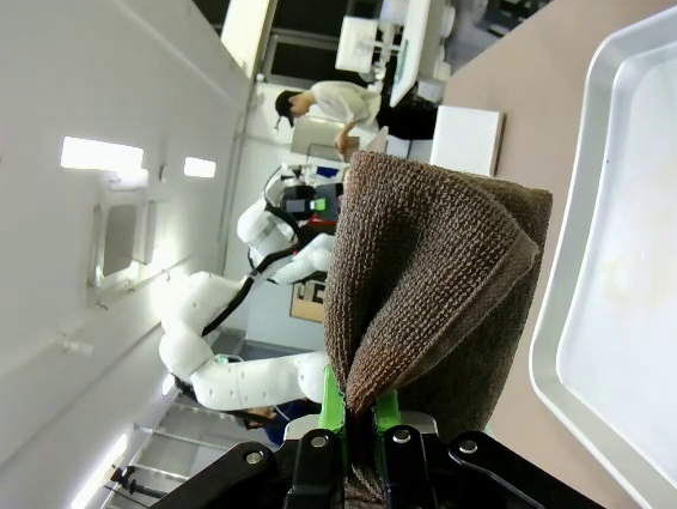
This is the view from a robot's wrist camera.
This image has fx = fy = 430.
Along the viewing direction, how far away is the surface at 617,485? 26 cm.
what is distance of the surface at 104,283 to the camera 286 cm.
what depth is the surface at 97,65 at 219 cm.
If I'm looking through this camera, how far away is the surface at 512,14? 223 cm.
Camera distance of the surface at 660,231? 28 cm.
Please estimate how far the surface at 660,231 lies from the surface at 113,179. 308 cm.
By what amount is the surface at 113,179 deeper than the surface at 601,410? 241 cm.
